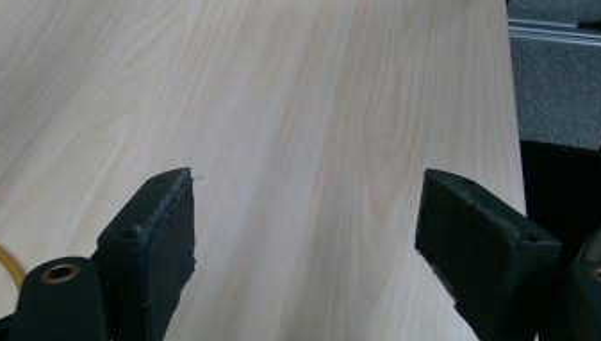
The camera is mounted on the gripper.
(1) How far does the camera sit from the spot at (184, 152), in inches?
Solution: 8.8 in
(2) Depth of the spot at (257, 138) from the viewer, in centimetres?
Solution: 22.8 cm
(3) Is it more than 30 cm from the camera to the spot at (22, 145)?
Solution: No
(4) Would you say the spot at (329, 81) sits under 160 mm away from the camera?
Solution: No
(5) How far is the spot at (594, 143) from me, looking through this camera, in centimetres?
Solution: 104.9 cm
